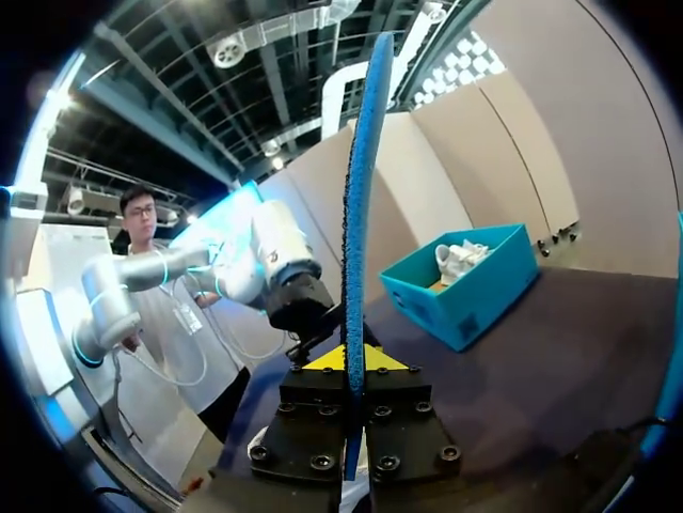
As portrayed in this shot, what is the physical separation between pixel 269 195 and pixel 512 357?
2.08m

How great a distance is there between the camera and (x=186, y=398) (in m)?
0.55

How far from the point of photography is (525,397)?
0.676ft

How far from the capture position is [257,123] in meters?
4.78

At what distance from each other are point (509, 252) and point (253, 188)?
5.721ft

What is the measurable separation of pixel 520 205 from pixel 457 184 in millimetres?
697

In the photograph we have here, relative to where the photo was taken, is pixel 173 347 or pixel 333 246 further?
pixel 333 246

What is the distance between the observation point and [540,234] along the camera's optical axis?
68.85 inches

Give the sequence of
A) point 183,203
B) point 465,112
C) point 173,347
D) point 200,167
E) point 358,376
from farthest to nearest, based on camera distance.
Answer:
point 183,203 > point 200,167 > point 465,112 > point 173,347 > point 358,376

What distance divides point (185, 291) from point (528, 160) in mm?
2741

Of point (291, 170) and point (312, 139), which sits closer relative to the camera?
point (291, 170)

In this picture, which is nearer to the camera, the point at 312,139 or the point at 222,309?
the point at 222,309

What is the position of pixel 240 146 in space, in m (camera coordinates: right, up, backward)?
(-3.282, 3.290, -5.157)

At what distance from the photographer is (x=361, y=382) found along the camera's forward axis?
8.2cm

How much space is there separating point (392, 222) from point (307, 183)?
0.80 meters

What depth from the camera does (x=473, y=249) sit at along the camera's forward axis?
0.56 meters

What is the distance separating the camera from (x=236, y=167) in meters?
5.63

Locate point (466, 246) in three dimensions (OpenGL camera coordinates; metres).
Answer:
(0.315, 0.048, -0.587)

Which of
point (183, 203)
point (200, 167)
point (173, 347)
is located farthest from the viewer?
point (183, 203)

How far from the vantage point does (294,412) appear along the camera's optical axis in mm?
65

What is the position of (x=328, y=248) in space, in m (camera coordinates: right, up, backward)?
(-0.247, 0.128, -1.958)

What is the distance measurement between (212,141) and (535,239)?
672.6cm

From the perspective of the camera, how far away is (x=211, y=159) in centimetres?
475.6
